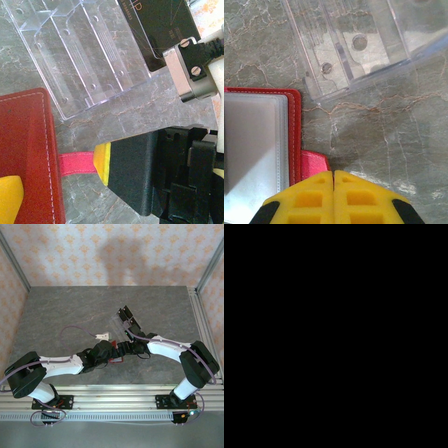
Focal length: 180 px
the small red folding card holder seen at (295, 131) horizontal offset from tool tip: 25 mm to the left
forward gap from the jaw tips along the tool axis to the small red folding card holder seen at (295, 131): 32 mm
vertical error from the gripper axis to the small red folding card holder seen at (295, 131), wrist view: 8 mm up
